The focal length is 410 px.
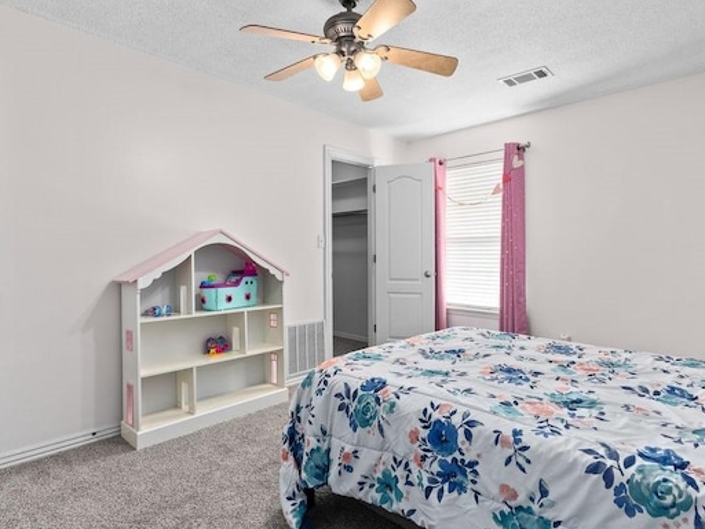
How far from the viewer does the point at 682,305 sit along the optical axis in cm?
296

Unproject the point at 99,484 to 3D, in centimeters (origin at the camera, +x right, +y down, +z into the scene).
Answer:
(-129, 112, 218)

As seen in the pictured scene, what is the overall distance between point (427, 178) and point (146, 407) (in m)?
3.23

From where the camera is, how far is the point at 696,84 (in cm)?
286

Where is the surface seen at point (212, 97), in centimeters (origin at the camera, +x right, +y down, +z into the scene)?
(-108, -131, 322)

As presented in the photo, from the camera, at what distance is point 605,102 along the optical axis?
331cm

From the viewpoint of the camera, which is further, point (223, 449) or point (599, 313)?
point (599, 313)

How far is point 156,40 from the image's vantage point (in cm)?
271

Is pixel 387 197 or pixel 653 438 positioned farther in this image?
pixel 387 197

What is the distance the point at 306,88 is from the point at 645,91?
2745mm

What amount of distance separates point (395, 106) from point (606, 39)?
1757 millimetres

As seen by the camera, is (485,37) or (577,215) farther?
(577,215)

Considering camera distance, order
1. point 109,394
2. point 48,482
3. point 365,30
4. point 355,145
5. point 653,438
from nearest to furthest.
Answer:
point 653,438 < point 365,30 < point 48,482 < point 109,394 < point 355,145

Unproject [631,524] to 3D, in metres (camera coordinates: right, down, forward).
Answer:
(0.71, 0.66, 1.00)

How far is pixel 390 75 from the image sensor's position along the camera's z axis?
10.2ft

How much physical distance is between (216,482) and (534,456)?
5.53ft

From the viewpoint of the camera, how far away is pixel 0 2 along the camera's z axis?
7.66 feet

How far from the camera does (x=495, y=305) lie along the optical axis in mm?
4109

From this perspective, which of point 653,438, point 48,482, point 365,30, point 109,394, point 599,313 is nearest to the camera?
point 653,438

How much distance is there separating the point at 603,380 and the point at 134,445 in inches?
104

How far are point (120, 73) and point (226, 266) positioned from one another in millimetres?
1494

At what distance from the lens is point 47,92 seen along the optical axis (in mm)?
2523

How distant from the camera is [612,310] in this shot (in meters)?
3.31
